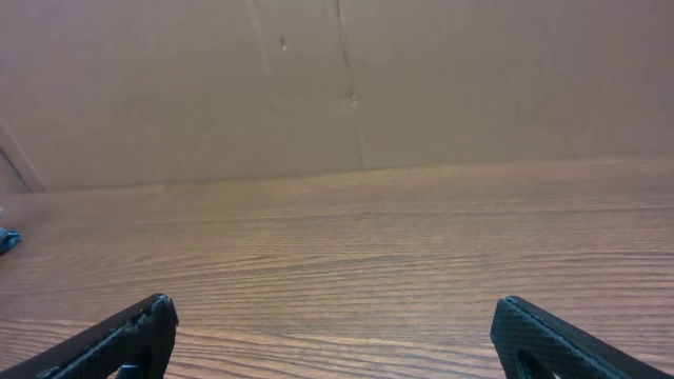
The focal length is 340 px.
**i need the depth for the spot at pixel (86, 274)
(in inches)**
The spot at pixel (86, 274) sits about 18.6 in away.

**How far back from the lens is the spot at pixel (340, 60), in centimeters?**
Estimated at 55.6 cm.

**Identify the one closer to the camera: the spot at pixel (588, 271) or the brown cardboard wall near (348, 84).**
The spot at pixel (588, 271) is closest.

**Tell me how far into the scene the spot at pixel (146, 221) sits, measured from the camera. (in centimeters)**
The spot at pixel (146, 221) sits about 59.5 cm away.

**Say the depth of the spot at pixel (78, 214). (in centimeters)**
67.9 cm or so.

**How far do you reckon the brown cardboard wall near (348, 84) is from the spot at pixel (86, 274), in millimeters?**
About 482 mm apart.

